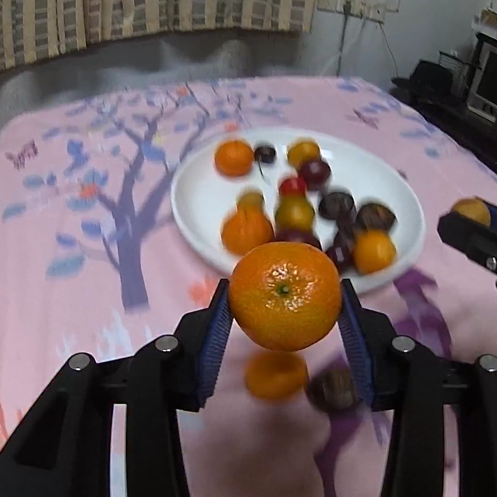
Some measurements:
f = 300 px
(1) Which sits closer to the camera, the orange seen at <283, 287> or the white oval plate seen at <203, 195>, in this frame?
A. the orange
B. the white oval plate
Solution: A. the orange
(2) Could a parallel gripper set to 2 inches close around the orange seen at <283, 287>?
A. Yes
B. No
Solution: A. Yes
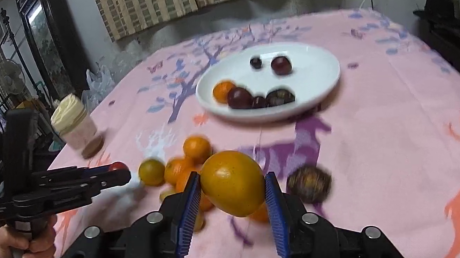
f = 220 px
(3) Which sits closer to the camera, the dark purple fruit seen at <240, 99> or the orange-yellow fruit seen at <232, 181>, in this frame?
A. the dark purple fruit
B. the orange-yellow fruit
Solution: B. the orange-yellow fruit
